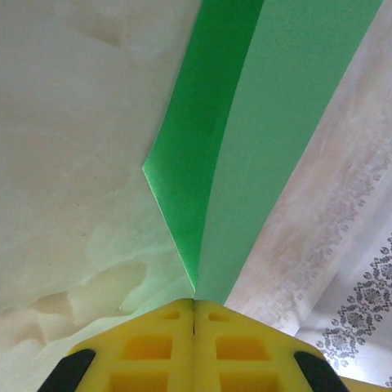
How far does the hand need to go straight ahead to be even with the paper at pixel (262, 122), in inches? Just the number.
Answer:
1.9
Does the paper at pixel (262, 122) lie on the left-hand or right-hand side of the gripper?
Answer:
right
